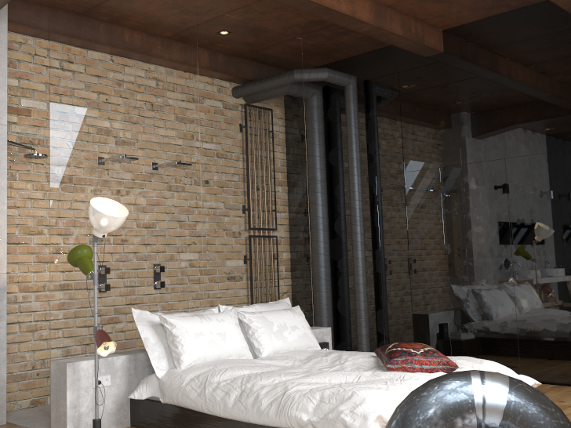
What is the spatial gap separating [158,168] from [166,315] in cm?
125

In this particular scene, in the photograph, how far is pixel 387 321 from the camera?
7292 millimetres

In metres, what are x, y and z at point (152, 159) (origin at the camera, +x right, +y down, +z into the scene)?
(-1.05, -0.43, 5.46)

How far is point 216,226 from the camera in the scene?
5.92 meters

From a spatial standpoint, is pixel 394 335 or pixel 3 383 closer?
pixel 3 383

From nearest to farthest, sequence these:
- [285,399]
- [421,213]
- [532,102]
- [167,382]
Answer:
[285,399], [167,382], [532,102], [421,213]

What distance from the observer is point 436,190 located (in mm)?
6956

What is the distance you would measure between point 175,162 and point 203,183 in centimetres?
34

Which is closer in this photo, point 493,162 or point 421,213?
point 493,162

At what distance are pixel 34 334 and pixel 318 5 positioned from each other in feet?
11.7

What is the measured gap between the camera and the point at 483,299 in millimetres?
6605

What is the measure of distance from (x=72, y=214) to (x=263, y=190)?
202 cm

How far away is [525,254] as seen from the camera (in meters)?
6.35

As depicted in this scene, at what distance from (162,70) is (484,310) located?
3647 mm

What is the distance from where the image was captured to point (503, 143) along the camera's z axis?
6.52 m

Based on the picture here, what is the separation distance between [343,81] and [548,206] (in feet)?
7.86

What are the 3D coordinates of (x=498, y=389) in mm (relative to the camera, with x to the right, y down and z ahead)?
(344, 283, 1156)

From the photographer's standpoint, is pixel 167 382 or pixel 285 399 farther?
pixel 167 382

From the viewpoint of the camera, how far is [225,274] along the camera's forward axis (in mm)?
5959

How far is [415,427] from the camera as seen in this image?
1.17 m

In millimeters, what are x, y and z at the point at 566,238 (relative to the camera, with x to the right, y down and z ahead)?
(2408, 209, 6122)

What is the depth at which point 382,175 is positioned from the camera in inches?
291

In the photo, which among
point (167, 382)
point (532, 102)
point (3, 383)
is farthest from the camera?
point (532, 102)
